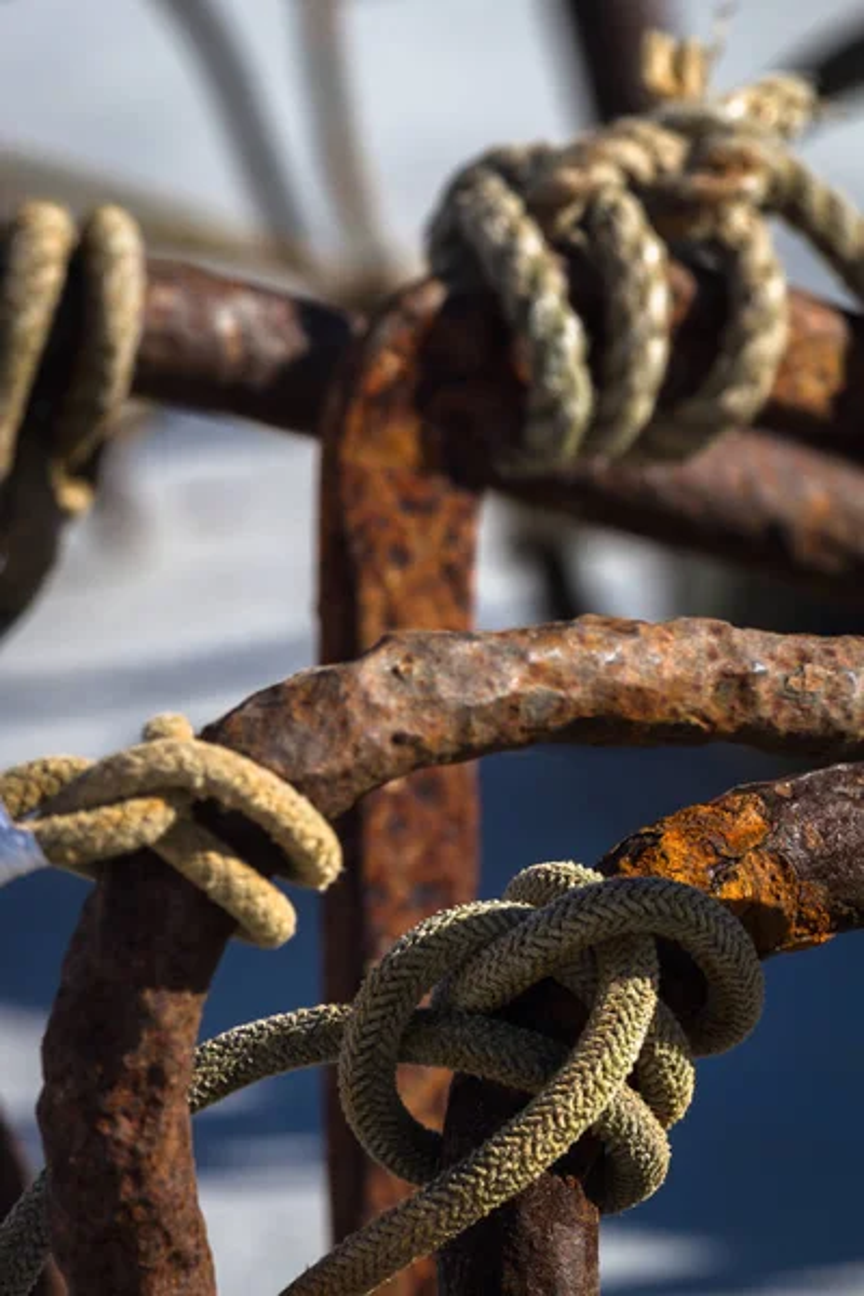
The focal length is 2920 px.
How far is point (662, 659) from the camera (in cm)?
46.7
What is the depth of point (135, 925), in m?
0.446
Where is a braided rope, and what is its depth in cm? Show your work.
Pixel: (627, 253)
Endpoints: (502, 469), (791, 76)
Apparent size = √((791 − 502)² + (469 − 76)²) = 488 px
True size ≈ 11.6 cm
Distance from the camera = focal length × true size ÷ apparent size = 2920 × 11.6 ÷ 488 = 69.4 cm
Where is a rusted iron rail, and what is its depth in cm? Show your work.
Pixel: (415, 813)
Endpoints: (389, 320), (398, 1288)
Apparent size = √((398 − 389)² + (1288 − 320)²) = 968 px
True size ≈ 22.1 cm
Distance from the camera = focal length × true size ÷ apparent size = 2920 × 22.1 ÷ 968 = 66.7 cm
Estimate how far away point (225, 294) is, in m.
0.727
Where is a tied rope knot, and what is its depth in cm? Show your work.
Pixel: (558, 1076)
Endpoints: (286, 1288), (718, 903)
Apparent size = √((718 − 286)² + (1288 − 903)²) = 579 px
True size ≈ 8.9 cm
Distance from the camera = focal length × true size ÷ apparent size = 2920 × 8.9 ÷ 579 = 44.9 cm
